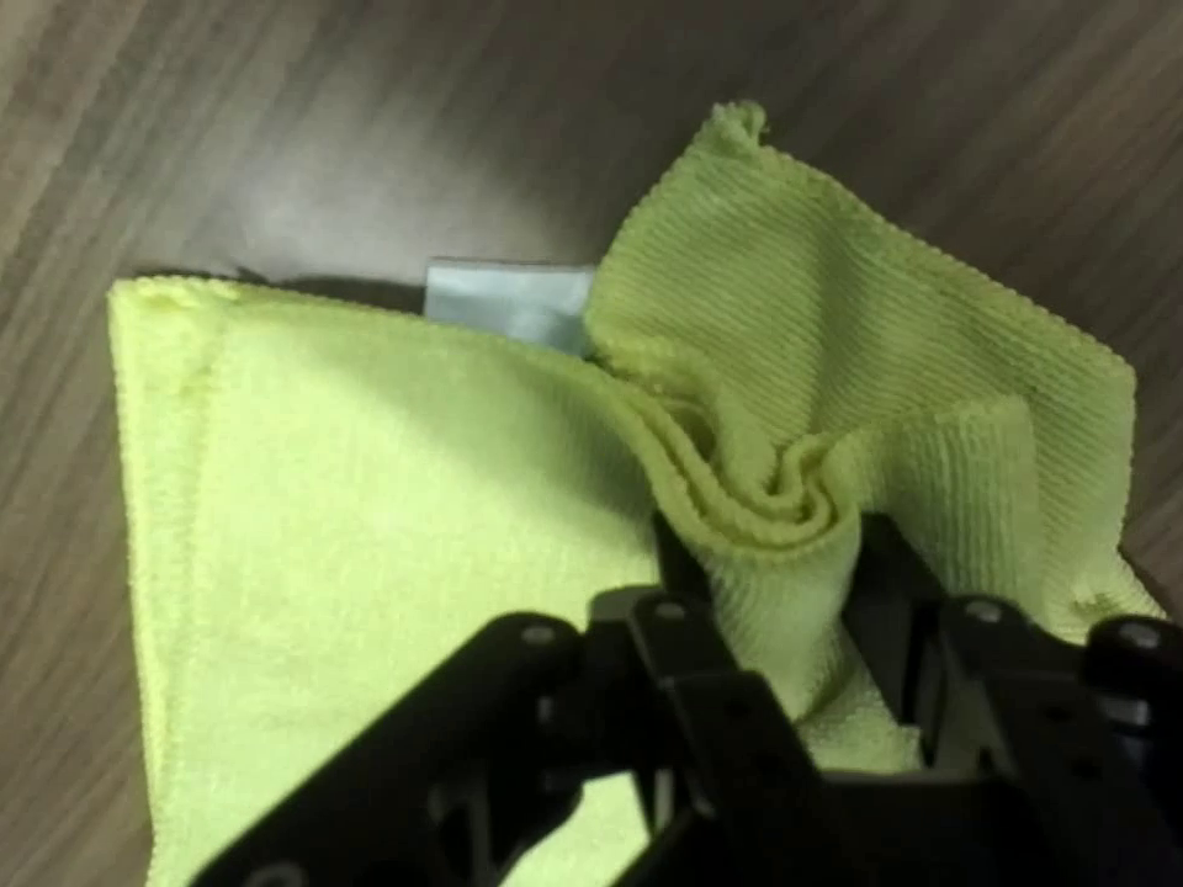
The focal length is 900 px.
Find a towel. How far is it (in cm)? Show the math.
Position in the image: (399, 472)
Edges: (129, 546), (1132, 386)
Apparent span = sqrt((1132 - 129)^2 + (546 - 386)^2) = 1016 px
Actual span ≈ 19.2 cm
Distance from the camera = focal length * actual span / apparent span = 900 * 19.2 / 1016 = 17.0 cm
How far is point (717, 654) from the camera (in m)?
0.12
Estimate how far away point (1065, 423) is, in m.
0.16
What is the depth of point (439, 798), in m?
0.09
